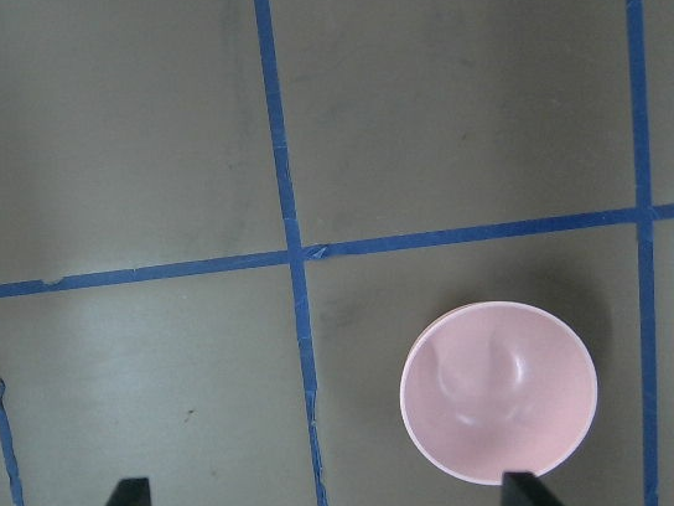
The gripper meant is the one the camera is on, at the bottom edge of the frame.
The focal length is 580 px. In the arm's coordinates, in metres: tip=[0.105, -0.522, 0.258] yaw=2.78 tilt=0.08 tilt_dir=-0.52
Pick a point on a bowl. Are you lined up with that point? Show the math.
Bowl: pixel (498, 378)
Spot straight below the gripper: (329, 328)
Error right in the picture ≈ 0.119 m
Error up in the picture ≈ -0.036 m
Picture right, in the arm's axes = (cos(yaw), sin(yaw)) = (cos(2.78), sin(2.78)) = (-0.935, 0.354)
Picture up, in the arm's axes = (-sin(yaw), cos(yaw)) = (-0.354, -0.935)
Move = error right · picture right + error up · picture up = 0.119 · (-0.935, 0.354) + (-0.036) · (-0.354, -0.935) = (-0.099, 0.076) m
Goal = tip + move = (0.105, -0.522) + (-0.099, 0.076) = (0.006, -0.446) m
Length of the move = √((-0.099)² + 0.076²) = 0.125 m
Lined up (within 0.02 m)? 0.125 ≥ 0.02, so no
